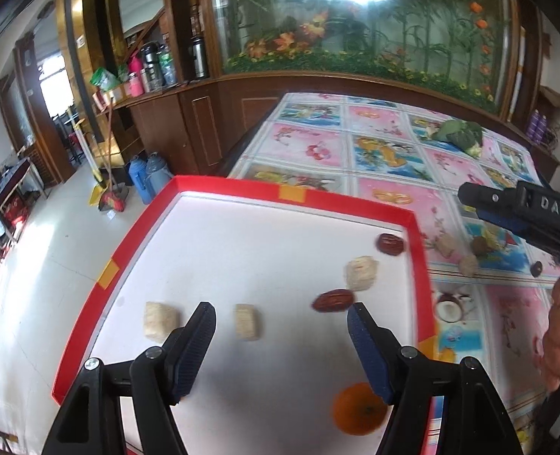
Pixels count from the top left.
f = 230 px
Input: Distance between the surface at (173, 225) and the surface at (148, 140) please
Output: 58.9 in
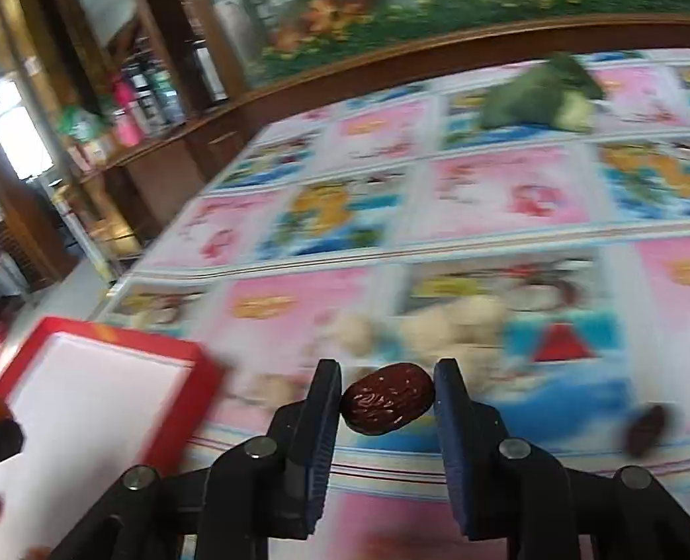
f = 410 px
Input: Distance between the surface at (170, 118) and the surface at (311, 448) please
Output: 69.7 in
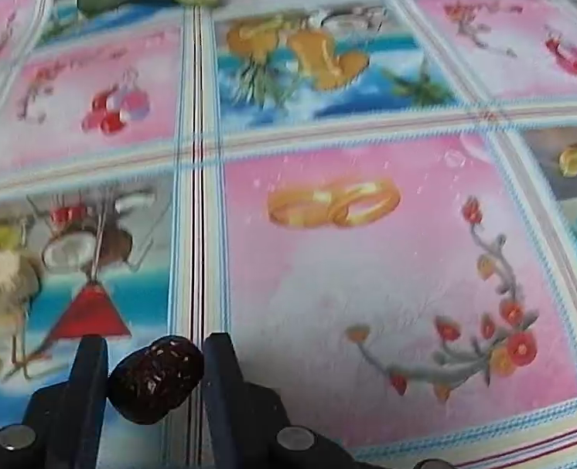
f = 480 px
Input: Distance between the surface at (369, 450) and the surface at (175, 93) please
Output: 7.9 in
